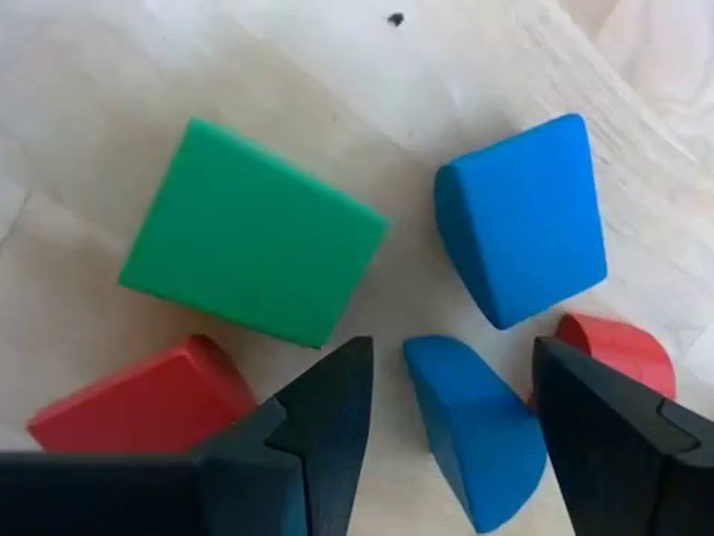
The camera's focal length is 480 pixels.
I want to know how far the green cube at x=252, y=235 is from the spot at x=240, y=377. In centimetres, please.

4.3

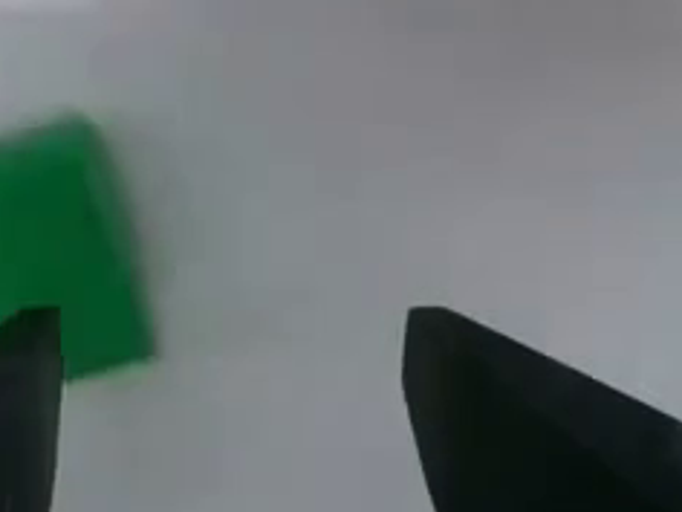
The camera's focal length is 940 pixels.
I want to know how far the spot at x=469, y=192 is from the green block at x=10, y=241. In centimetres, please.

7.2

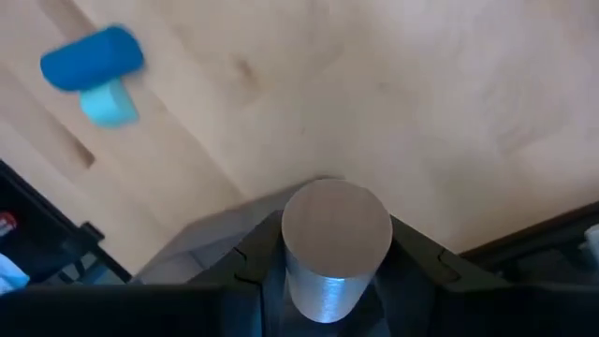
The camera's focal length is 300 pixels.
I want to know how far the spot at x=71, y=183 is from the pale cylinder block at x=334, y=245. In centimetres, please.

31.5

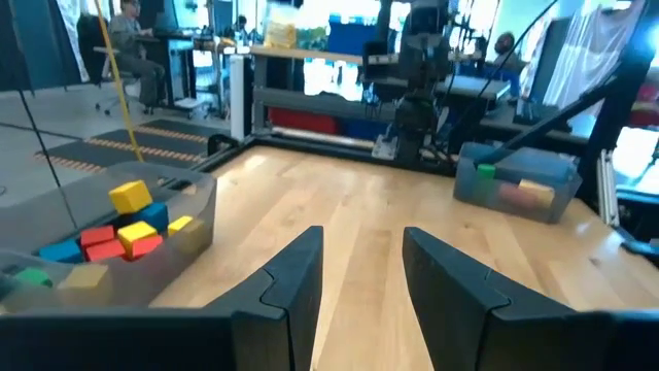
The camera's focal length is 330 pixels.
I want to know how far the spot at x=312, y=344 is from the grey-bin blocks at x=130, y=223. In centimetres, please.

40.9

